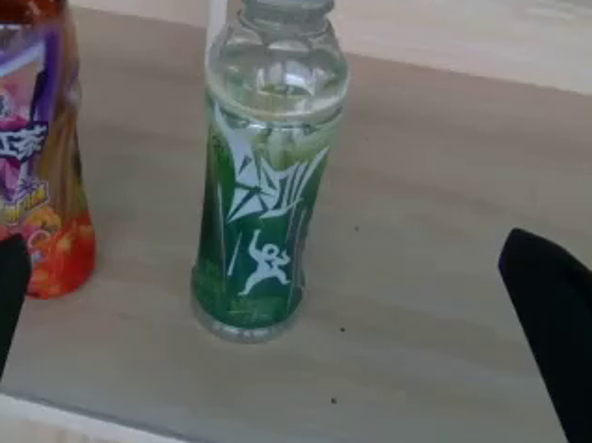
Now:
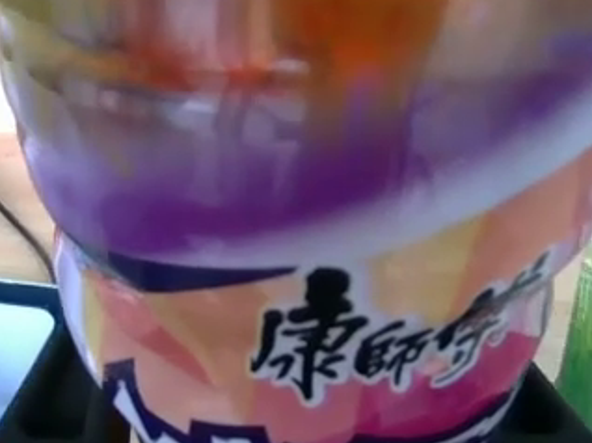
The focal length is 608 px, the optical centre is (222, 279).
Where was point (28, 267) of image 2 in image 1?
out of view
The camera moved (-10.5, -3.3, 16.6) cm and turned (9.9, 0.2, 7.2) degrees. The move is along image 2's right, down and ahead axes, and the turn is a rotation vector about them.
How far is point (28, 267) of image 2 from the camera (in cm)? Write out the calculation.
Match in image 1: out of view, so can't triangulate
Depth ≈ 40.9 cm
